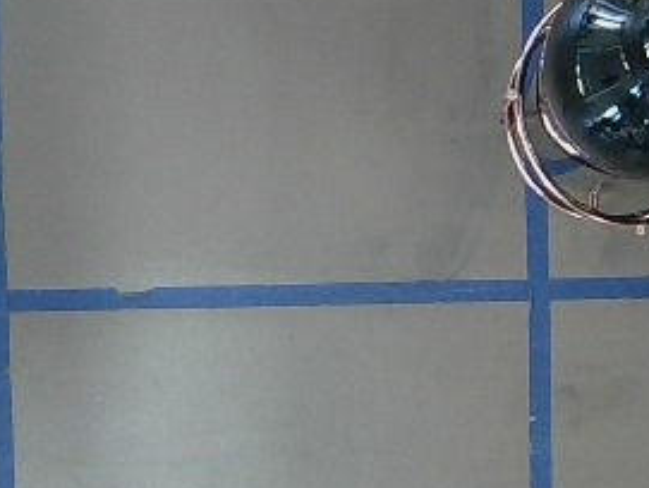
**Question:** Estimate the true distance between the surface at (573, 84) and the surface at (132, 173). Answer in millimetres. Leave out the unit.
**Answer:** 246

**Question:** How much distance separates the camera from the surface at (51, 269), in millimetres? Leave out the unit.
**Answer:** 519

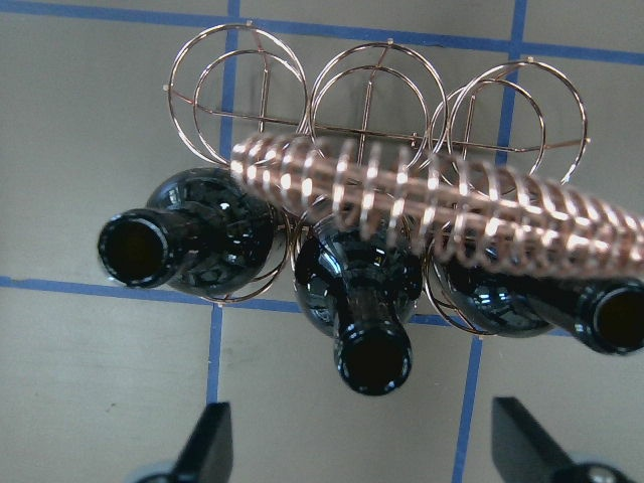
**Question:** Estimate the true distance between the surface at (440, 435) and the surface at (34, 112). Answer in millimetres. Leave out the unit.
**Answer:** 465

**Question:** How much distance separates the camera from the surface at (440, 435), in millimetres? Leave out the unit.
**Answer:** 434

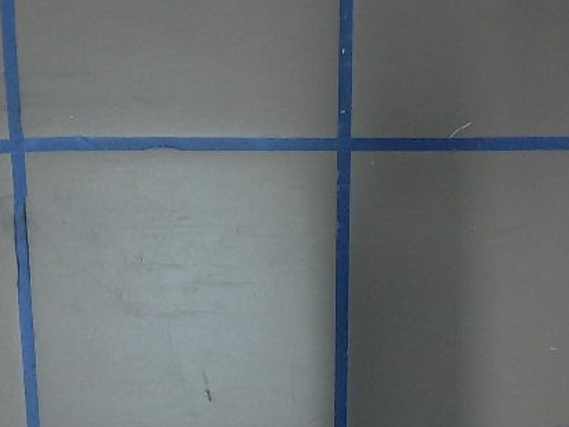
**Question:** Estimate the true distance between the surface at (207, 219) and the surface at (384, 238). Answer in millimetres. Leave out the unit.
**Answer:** 133

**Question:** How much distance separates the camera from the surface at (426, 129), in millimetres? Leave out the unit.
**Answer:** 466

